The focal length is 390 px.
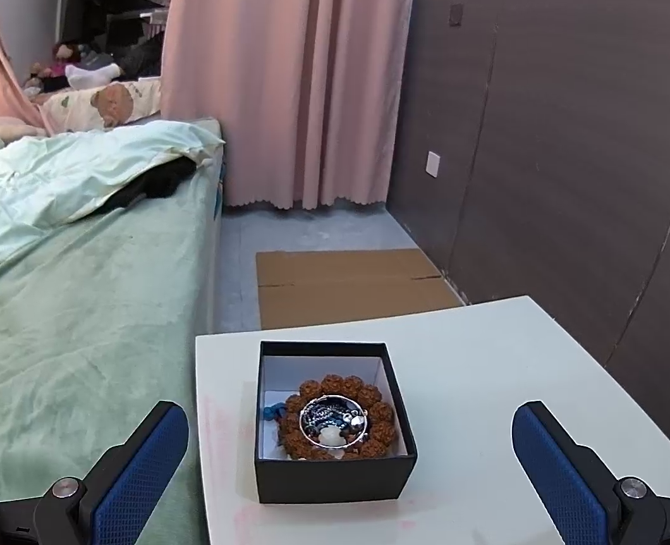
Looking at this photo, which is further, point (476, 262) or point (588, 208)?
point (476, 262)

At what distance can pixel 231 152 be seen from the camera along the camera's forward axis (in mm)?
1588

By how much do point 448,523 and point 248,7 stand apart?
5.535 feet

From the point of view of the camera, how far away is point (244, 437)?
28.4cm

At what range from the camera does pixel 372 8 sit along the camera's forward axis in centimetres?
137.8

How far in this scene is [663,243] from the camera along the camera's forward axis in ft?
1.777

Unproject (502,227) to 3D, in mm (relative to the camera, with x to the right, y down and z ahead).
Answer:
(490, -136, 1063)

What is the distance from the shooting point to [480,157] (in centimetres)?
115.0

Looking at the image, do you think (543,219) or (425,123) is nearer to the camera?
(543,219)

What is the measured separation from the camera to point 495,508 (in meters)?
0.238

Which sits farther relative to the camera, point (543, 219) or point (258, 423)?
point (543, 219)

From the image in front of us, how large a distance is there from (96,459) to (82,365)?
116 millimetres

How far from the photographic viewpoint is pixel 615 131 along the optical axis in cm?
63.0

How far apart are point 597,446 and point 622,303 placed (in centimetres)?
51.7

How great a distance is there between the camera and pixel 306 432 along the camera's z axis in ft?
0.889

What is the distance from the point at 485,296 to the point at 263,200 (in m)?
1.205

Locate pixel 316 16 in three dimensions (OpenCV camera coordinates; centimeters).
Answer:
(-8.1, -104.1, 133.2)

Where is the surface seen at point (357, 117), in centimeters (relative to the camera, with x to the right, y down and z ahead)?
(9.5, -68.5, 162.8)

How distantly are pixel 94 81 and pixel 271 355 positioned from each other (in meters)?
1.769

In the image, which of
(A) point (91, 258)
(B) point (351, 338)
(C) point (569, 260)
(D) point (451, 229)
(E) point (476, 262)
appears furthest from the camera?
(D) point (451, 229)

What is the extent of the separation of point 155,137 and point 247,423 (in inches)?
28.03

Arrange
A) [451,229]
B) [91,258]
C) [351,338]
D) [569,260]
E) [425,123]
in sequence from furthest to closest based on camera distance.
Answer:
1. [425,123]
2. [451,229]
3. [569,260]
4. [91,258]
5. [351,338]

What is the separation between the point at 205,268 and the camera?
58.6 centimetres
